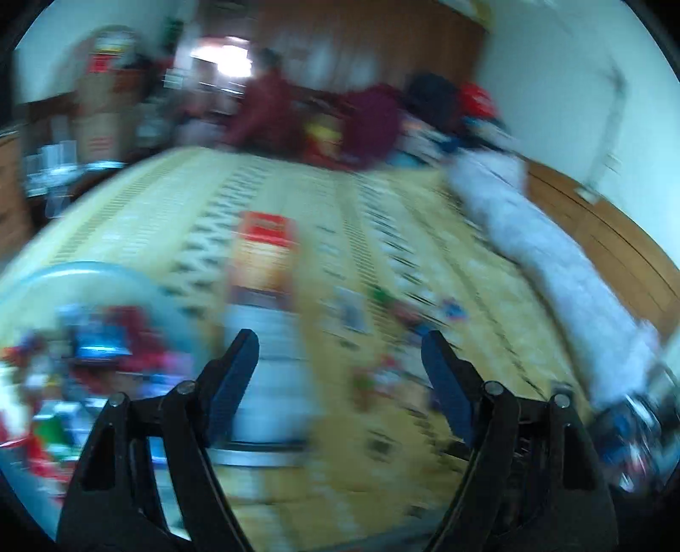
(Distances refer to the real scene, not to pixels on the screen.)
<question>Distance of the spot at pixel (519, 394) relative to the spot at pixel (488, 309)?</question>
<answer>28.6 cm</answer>
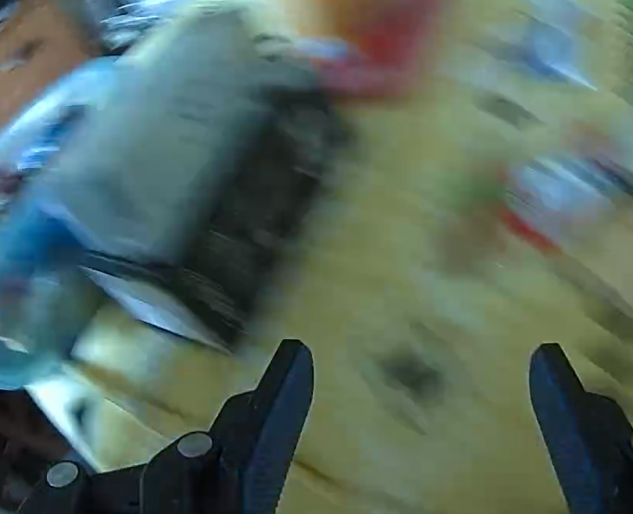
<question>Distance of the spot at pixel (84, 167) relative to the spot at pixel (365, 421)?</question>
<answer>17.7 cm</answer>
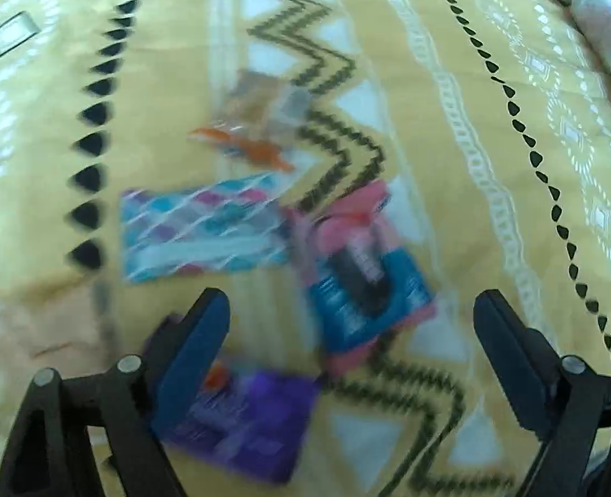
<question>Distance of the spot at pixel (588, 295) relative to the spot at pixel (103, 72)?</question>
<answer>39.3 cm</answer>
